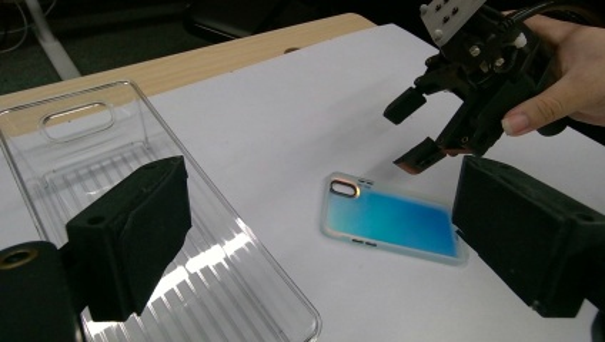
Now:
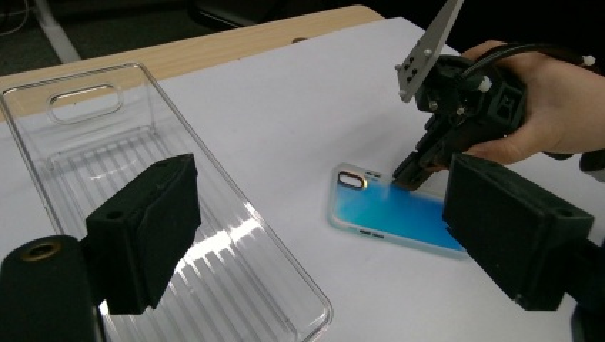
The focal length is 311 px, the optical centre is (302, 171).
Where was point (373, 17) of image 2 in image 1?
[364, 25]
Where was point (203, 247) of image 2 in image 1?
[197, 261]
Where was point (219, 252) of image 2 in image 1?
[213, 267]
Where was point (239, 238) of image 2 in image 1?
[232, 252]
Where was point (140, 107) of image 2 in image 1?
[133, 123]
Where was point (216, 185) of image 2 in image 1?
[209, 198]
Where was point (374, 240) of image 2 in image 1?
[367, 248]
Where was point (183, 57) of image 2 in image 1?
[176, 71]
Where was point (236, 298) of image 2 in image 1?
[229, 311]
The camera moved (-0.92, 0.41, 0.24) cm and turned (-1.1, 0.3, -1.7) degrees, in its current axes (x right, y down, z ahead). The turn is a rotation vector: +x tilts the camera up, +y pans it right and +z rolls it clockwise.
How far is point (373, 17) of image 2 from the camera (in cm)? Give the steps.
In image 1: (364, 25)
Lens distortion: small
With the camera's turn undone = (364, 25) rotated by (1.1, -0.3, 1.7) degrees = (367, 20)
Disparity in x = 367 − 373 = -6 px, too small to triangulate
Depth by eye ≈ 63.7 cm
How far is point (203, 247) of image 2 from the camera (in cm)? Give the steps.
In image 1: (197, 261)
Lens distortion: small
With the camera's turn undone = (197, 261) rotated by (1.1, -0.3, 1.7) degrees = (193, 252)
Disparity in x = 193 − 203 = -10 px
Pixels from centre = 193 − 302 = -109 px
Depth = (focal length × move right − pixels from centre × move ahead) ÷ disparity = (311 × (-0.92) − (-109) × 0.24) ÷ (-10) = (-286.12 − (-26.16)) ÷ (-10) = -259.96 ÷ (-10) = 26.0 cm
